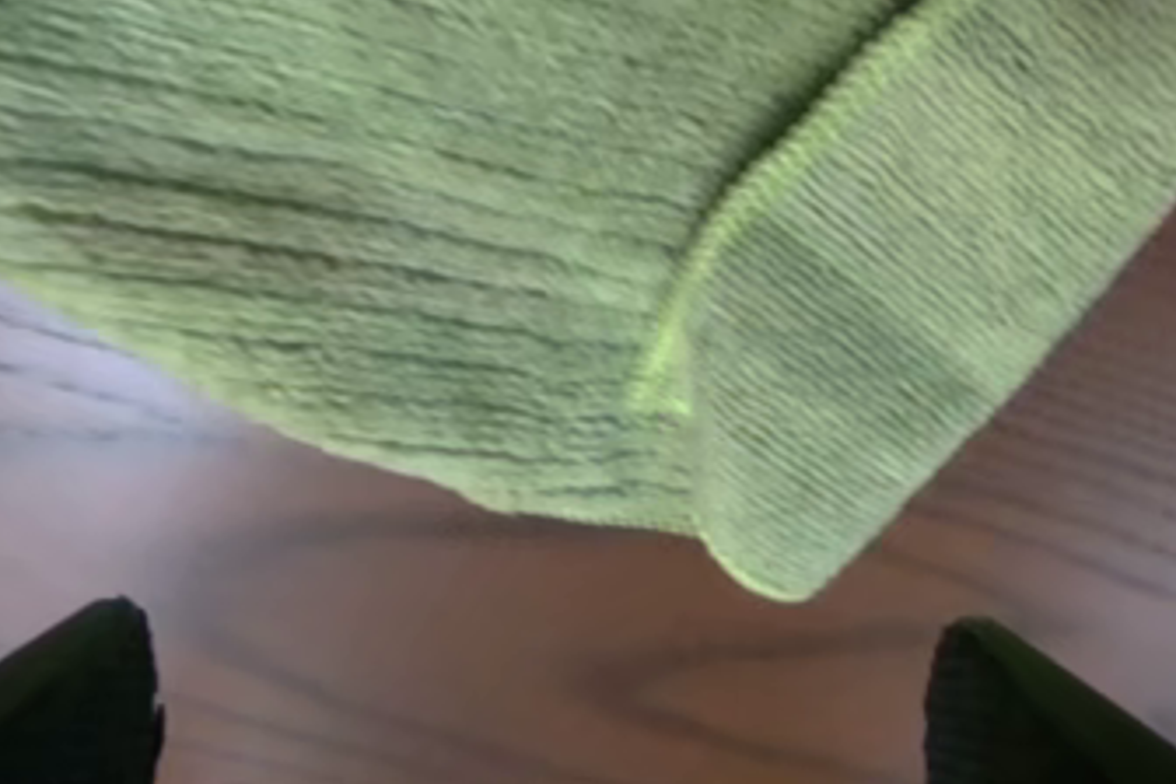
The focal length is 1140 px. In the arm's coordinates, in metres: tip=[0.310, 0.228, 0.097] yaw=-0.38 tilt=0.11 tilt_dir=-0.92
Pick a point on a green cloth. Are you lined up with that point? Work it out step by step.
Green cloth: at (582, 54)
Going straight down, the gripper lands at: (479, 196)
Error right in the image ≈ 0.017 m
Error up in the image ≈ 0.024 m
Image right, in the arm's axes = (cos(yaw), sin(yaw)) = (cos(-0.38), sin(-0.38)) = (0.929, -0.371)
Image up, in the arm's axes = (-sin(yaw), cos(yaw)) = (0.371, 0.929)
Move = error right × image right + error up × image up = 0.017 × (0.929, -0.371) + 0.024 × (0.371, 0.929) = (0.025, 0.016) m
New position = tip + move = (0.310, 0.228) + (0.025, 0.016) = (0.335, 0.244) m
Distance to move = √(0.025² + 0.016²) = 0.030 m
Lined up (within 0.02 m)? 0.030 ≥ 0.02, so no
